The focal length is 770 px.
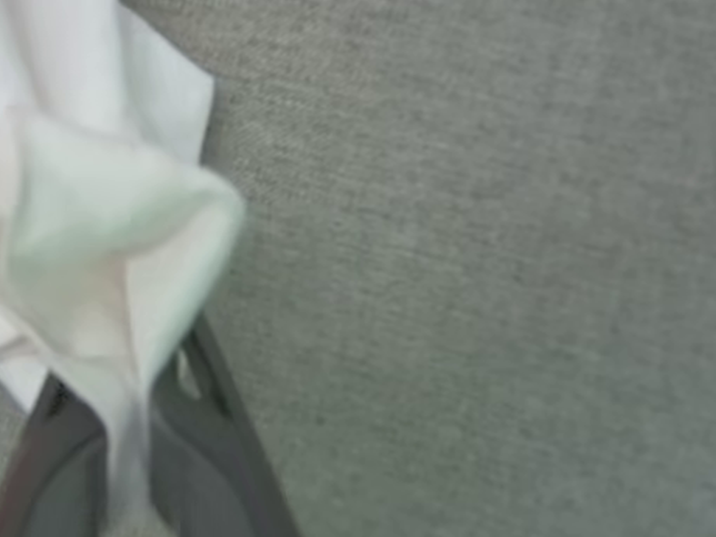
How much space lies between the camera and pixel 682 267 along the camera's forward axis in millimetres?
152

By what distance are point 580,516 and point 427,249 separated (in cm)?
5.2

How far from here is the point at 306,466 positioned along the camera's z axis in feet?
0.450

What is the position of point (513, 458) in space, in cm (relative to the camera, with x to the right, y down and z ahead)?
(2.5, 3.3, 14.4)

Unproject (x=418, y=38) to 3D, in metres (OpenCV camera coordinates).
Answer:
(0.010, -0.042, 0.148)

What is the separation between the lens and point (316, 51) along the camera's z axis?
5.67 inches

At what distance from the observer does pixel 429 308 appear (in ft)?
0.472

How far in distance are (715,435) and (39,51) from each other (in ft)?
0.436

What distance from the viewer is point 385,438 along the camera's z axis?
0.140m

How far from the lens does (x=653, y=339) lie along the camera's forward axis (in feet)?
0.493

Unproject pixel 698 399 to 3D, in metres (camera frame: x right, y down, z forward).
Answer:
(0.056, 0.022, 0.151)

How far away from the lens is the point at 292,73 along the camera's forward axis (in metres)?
0.143

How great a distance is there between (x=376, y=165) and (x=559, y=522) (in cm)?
6.9

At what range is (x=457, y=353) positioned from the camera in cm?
14.4

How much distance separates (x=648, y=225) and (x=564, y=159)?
1.8cm

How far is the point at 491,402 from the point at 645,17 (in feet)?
0.244

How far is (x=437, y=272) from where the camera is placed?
14.5 centimetres

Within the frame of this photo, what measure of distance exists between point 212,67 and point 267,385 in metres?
0.059
